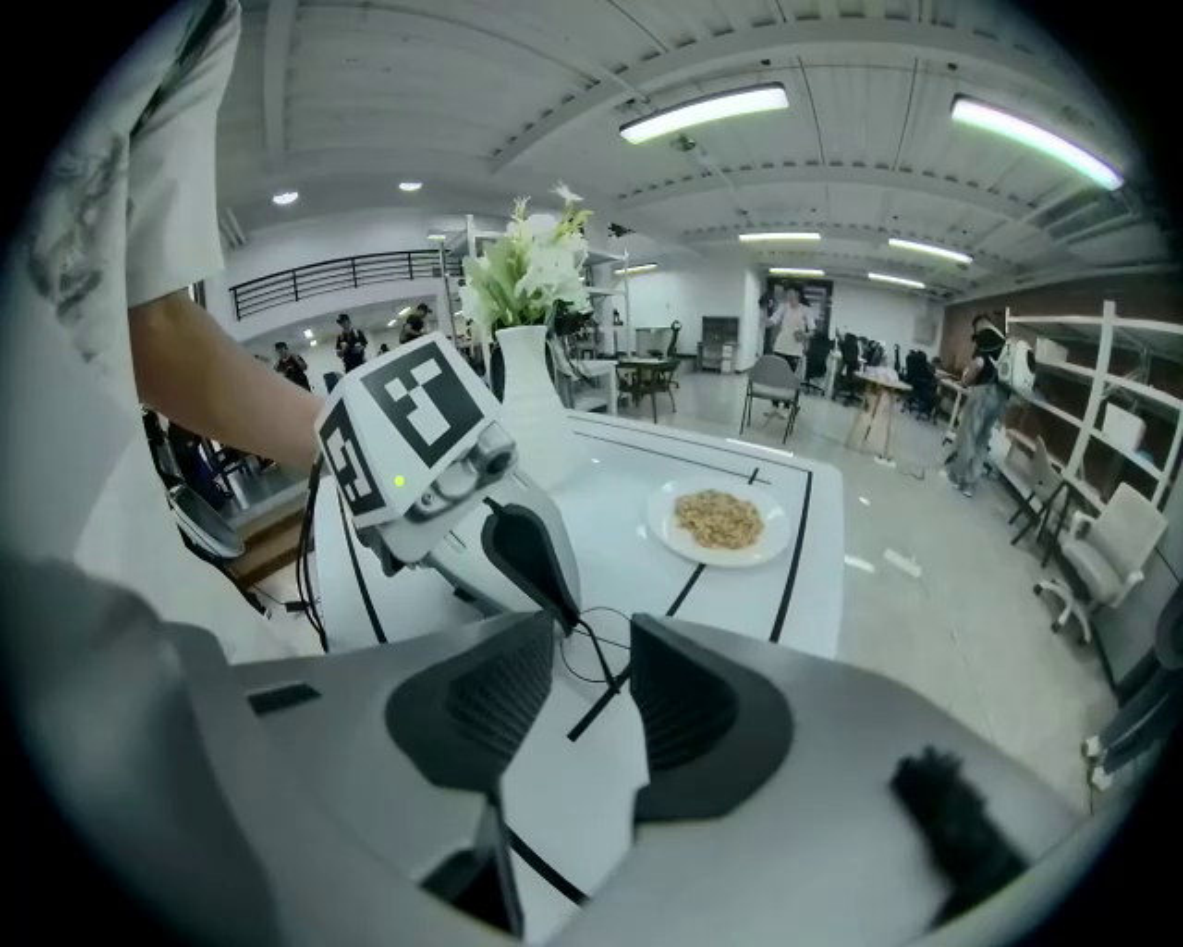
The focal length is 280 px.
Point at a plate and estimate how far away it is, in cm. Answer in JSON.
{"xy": [658, 511], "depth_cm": 30.0}
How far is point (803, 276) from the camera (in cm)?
361.3
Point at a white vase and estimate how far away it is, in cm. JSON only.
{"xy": [536, 422], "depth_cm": 32.4}
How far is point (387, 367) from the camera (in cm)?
10.5
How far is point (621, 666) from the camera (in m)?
0.166
